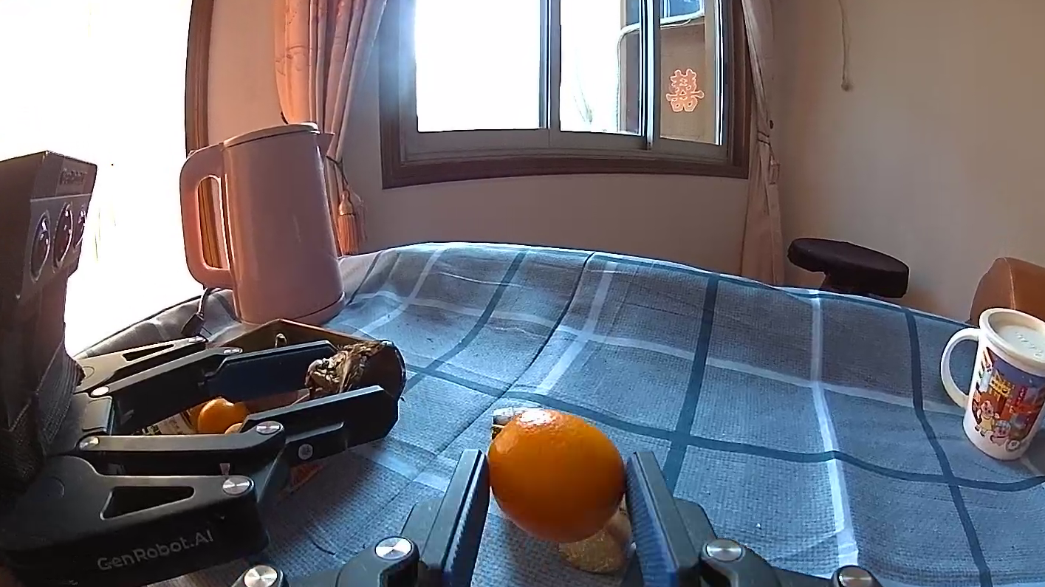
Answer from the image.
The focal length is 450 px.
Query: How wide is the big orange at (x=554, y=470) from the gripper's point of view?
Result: 1.5 inches.
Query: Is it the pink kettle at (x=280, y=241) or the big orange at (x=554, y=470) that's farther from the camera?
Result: The pink kettle.
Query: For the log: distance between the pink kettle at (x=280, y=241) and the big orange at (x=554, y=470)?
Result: 17.9 inches.
